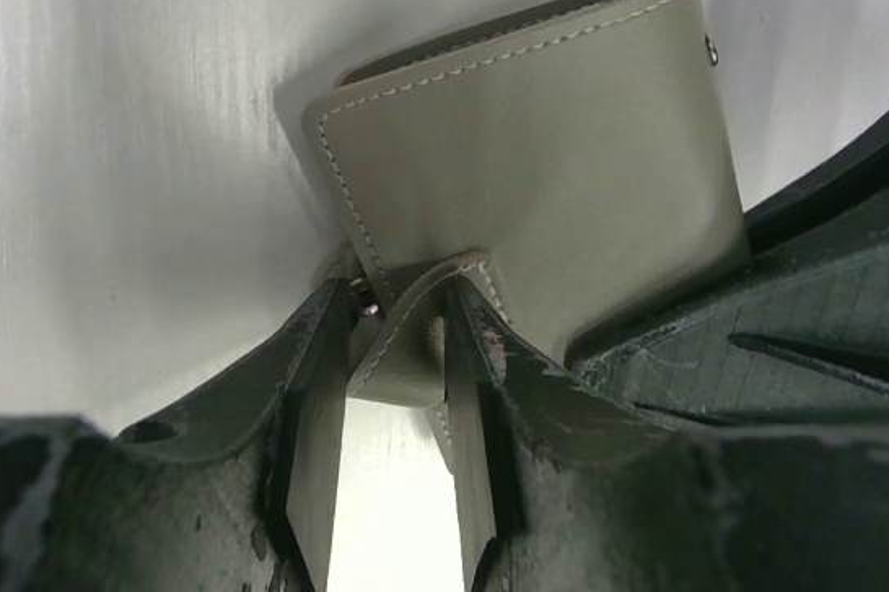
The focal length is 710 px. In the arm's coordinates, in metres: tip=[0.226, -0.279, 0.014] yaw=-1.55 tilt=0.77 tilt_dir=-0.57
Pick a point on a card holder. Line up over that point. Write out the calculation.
Card holder: pixel (533, 161)
Going straight down, the gripper lands at: (394, 291)
Gap right in the picture ≈ 0.021 m
Gap up in the picture ≈ 0.030 m
Picture right, in the arm's axes = (cos(yaw), sin(yaw)) = (cos(-1.55), sin(-1.55)) = (0.021, -1.000)
Picture up, in the arm's axes = (-sin(yaw), cos(yaw)) = (1.000, 0.021)
Move = gap right · picture right + gap up · picture up = 0.021 · (0.021, -1.000) + 0.030 · (1.000, 0.021) = (0.030, -0.020) m
Goal = tip + move = (0.226, -0.279) + (0.030, -0.020) = (0.256, -0.299) m
Distance to move = √(0.030² + (-0.020)²) = 0.036 m
Lined up to begin with (within 0.02 m)? 0.036 ≥ 0.02, so no
